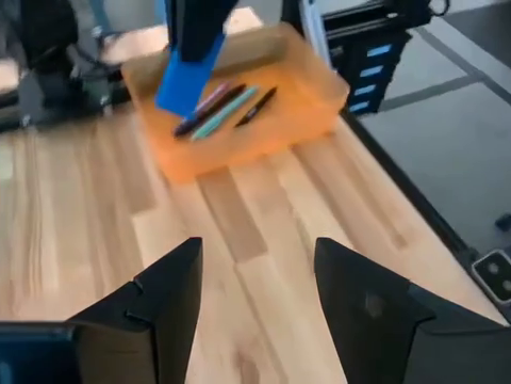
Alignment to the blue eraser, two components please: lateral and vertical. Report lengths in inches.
Left by 1.7 inches and up by 2.0 inches
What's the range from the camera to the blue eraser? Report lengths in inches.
Approximately 9.7 inches
